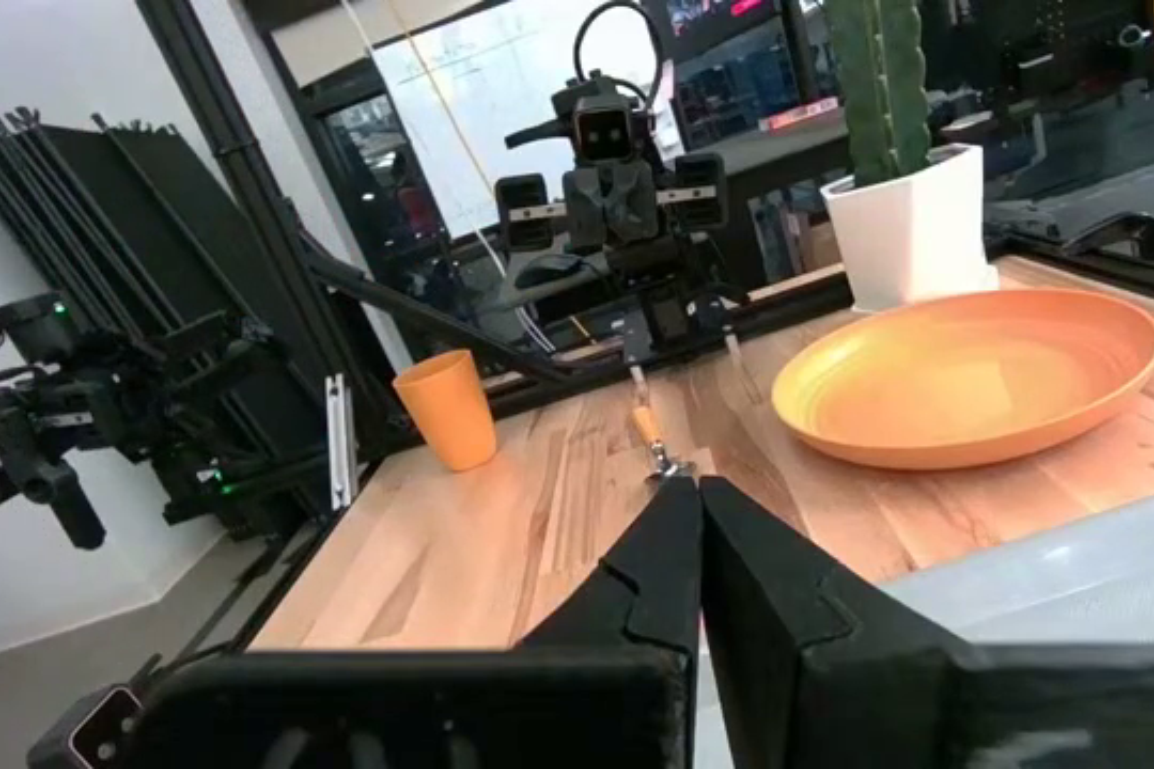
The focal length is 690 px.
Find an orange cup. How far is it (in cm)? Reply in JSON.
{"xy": [441, 394], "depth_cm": 64.9}
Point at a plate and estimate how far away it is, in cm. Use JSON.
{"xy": [962, 381], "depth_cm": 51.2}
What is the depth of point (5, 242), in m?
2.592
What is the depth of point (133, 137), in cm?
279.1
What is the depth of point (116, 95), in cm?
285.0
